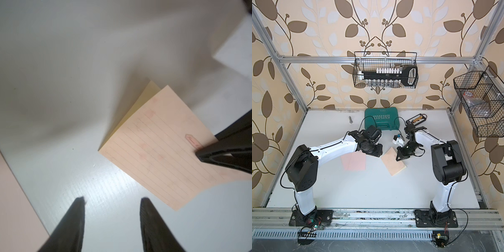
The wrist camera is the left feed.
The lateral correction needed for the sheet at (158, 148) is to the right.
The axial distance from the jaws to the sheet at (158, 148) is eight centimetres.
